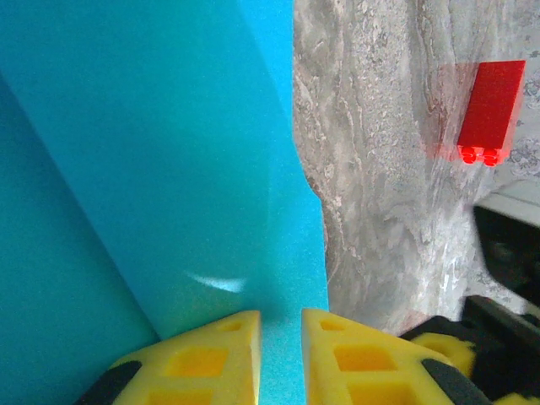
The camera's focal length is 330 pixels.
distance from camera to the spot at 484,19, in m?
Its depth is about 0.261 meters.

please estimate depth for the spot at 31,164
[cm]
4.7 centimeters or so.

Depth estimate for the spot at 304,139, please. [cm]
The depth is 10.2 centimeters.

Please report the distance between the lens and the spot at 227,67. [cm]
6.8 centimeters.

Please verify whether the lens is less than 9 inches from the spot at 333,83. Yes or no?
Yes

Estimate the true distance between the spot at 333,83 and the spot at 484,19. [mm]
It comes to 238 millimeters.

